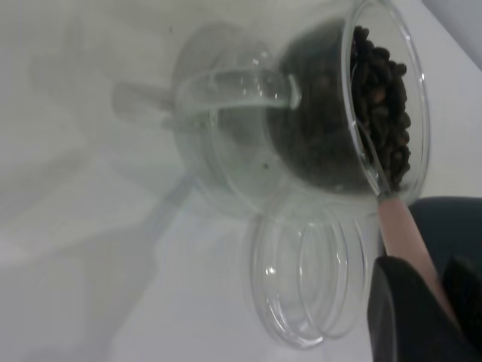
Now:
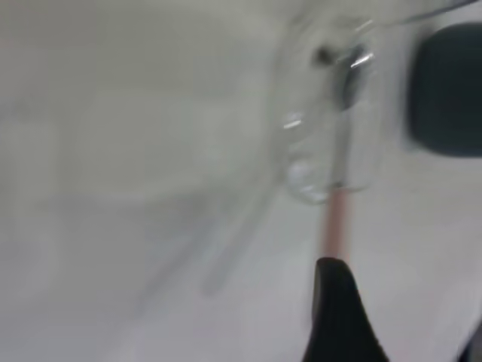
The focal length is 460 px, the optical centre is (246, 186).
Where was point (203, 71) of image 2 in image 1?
[194, 268]
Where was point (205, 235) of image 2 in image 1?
out of view
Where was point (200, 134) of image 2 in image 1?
[192, 322]
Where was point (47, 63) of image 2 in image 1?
[62, 290]
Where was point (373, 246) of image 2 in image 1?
out of view
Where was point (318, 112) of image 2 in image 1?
[307, 283]
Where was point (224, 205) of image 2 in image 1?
out of view
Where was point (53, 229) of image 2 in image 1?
out of view
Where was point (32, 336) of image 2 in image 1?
out of view
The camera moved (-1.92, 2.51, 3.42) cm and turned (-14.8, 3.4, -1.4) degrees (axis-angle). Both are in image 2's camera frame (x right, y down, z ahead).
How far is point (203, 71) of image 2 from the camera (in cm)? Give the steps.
In image 1: (194, 268)
Lens distortion: small
With the camera's turn undone = (194, 268) rotated by (14.8, -3.4, 1.4) degrees = (166, 147)
Parallax in y = 147 − 71 = 76 px
Pixels from centre = 147 − 186 = -39 px
Depth = (focal length × move down − pixels from centre × move ahead) / parallax = (460 × 2.51 − (-39) × 3.42) / 76 = (1154.6 − (-133.38)) / 76 = 1287.98 / 76 = 16.9 cm
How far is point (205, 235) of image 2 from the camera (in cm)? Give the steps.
In image 1: out of view, so can't triangulate
Depth ≈ 18.6 cm
